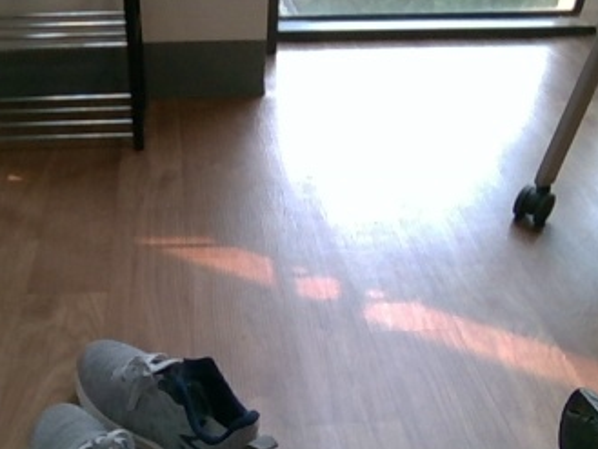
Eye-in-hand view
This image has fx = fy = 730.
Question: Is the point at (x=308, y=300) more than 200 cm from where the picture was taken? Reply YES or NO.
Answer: NO

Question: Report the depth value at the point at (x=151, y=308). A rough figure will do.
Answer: 89 cm

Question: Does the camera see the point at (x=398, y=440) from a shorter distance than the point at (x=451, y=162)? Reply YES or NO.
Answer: YES

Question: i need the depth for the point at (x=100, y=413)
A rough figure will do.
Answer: 70 cm

